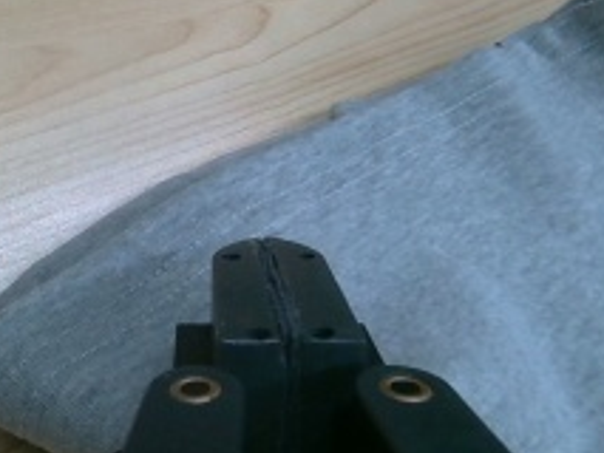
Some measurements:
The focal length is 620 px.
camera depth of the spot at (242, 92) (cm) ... 20.3
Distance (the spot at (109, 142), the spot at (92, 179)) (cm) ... 1.4
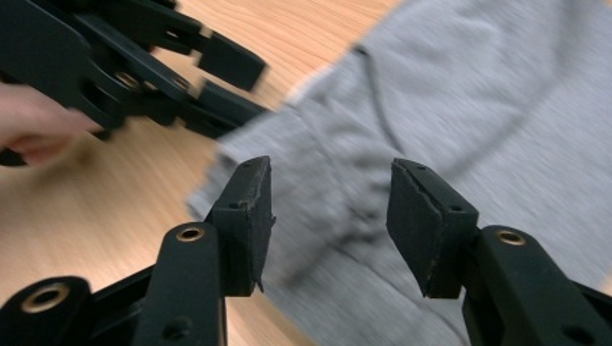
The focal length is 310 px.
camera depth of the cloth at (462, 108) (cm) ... 20.8
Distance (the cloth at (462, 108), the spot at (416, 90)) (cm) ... 3.3
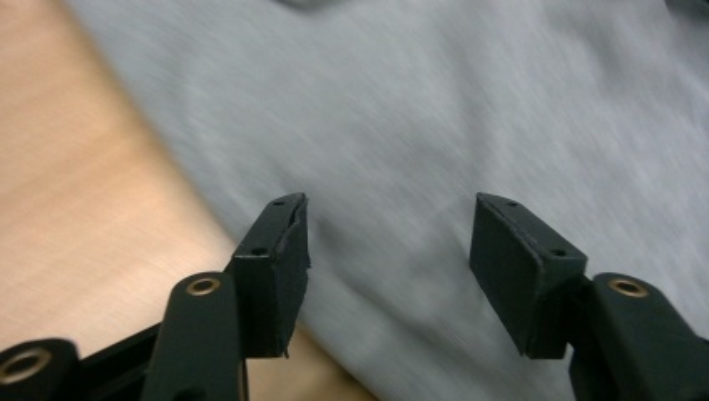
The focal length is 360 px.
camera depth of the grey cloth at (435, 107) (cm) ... 13.3
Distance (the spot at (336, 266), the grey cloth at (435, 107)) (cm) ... 7.2
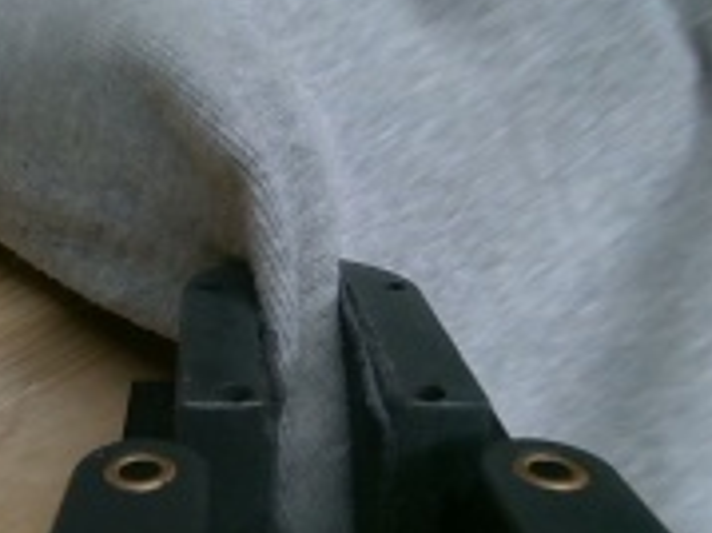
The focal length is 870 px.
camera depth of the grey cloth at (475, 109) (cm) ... 17.9
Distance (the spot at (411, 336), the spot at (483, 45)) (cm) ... 11.2
